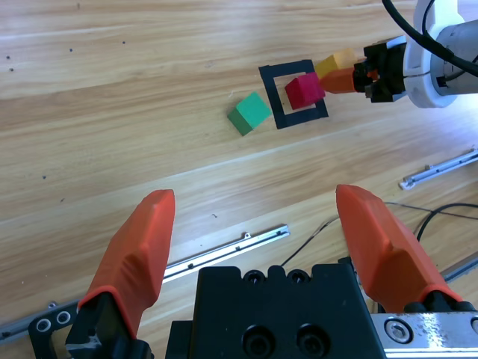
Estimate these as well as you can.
Find the depth of the yellow cube at pixel (335, 60). Round it. Tell me briefly. Answer: Roughly 38 cm.
What would you say the width of the green cube at pixel (250, 113) is? Round it. Tell me briefly. Answer: Roughly 5 cm.
Say the depth of the green cube at pixel (250, 113). Round it. Tell me briefly. Answer: Roughly 40 cm from the viewpoint.
Please tell me the depth of the metal rail as seen from the camera. Round it. Tell me briefly. Answer: Roughly 40 cm.
